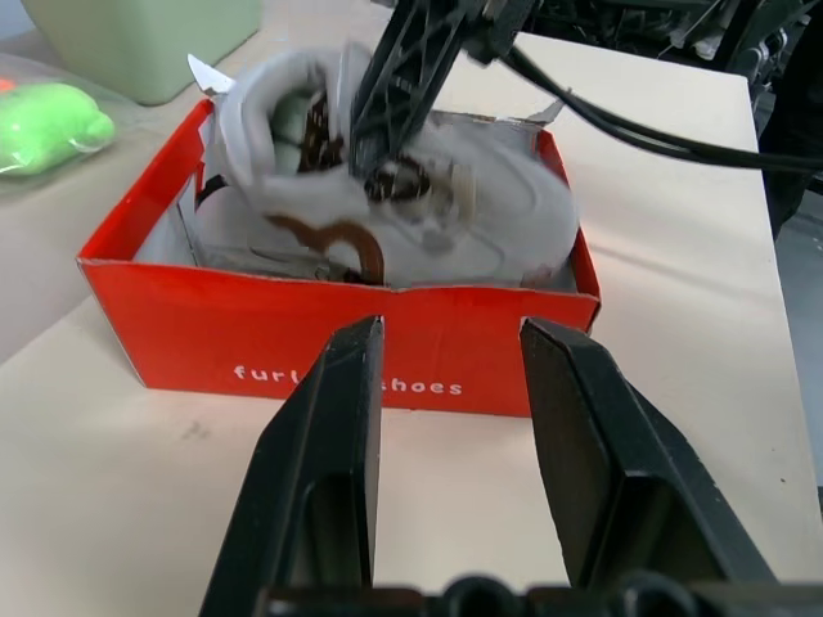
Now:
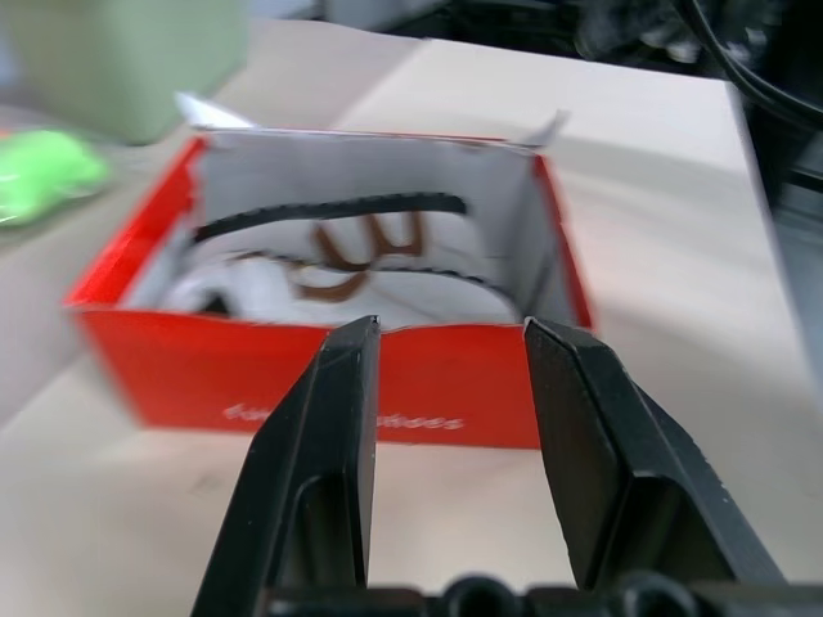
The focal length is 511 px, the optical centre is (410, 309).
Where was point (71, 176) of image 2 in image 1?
[81, 132]
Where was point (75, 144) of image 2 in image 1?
[86, 99]
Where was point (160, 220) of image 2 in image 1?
[171, 177]
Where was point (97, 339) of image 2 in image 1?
[104, 291]
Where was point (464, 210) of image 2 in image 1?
moved
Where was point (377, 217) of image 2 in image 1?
moved
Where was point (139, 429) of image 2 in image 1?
[142, 384]
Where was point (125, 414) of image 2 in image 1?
[128, 369]
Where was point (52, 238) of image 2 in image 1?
[59, 192]
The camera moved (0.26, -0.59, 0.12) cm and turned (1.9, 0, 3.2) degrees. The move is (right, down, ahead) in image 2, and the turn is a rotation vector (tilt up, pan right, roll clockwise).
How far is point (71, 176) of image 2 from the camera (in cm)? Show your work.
Match in image 1: (81, 132)
Lens distortion: small
Corrected for the turn = (81, 132) rotated by (-1.9, 0, -3.2) degrees = (76, 169)
Disparity in y = 169 - 176 = -7 px, too small to triangulate
Depth ≈ 37.0 cm
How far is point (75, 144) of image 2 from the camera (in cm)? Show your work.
Match in image 1: (86, 99)
Lens distortion: small
Corrected for the turn = (86, 99) rotated by (-1.9, 0, -3.2) degrees = (79, 137)
Disparity in y = 137 - 144 = -7 px, too small to triangulate
Depth ≈ 38.5 cm
